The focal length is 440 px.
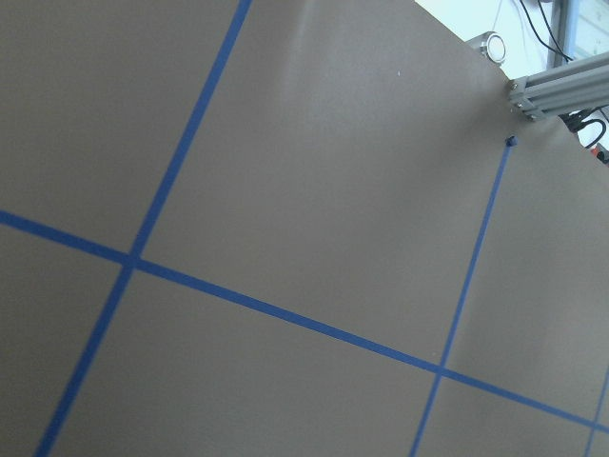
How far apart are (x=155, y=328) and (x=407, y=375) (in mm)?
308

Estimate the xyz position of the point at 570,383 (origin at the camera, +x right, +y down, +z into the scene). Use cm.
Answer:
(42.2, 24.2, 70.1)

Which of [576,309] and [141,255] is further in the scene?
[576,309]

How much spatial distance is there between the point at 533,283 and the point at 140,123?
1.873 feet

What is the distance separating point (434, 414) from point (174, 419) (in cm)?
32.9

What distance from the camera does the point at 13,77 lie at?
0.338 metres

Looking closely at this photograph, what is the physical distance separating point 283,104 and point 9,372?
333mm

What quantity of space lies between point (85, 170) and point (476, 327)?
50.2 centimetres

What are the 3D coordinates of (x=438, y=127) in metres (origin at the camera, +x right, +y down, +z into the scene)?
(0.165, -0.129, 0.548)

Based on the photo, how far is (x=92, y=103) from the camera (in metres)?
0.365

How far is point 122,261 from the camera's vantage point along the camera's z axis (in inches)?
14.92

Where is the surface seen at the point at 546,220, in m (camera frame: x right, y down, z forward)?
(0.360, -0.016, 0.658)

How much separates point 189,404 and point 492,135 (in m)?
0.497

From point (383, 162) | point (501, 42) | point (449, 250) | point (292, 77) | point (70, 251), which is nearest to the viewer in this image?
point (70, 251)

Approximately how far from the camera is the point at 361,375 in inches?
19.81

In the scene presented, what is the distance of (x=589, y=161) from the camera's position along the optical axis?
0.707m

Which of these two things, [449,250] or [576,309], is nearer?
[449,250]

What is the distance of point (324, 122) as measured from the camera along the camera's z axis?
471mm

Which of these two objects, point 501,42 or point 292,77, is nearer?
point 292,77

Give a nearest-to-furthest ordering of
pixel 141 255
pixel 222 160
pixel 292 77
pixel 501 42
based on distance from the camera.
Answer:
pixel 141 255 → pixel 222 160 → pixel 292 77 → pixel 501 42

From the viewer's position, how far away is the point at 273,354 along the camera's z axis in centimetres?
45.0

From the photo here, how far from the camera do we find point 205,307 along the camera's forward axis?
0.414m

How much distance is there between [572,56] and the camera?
809mm
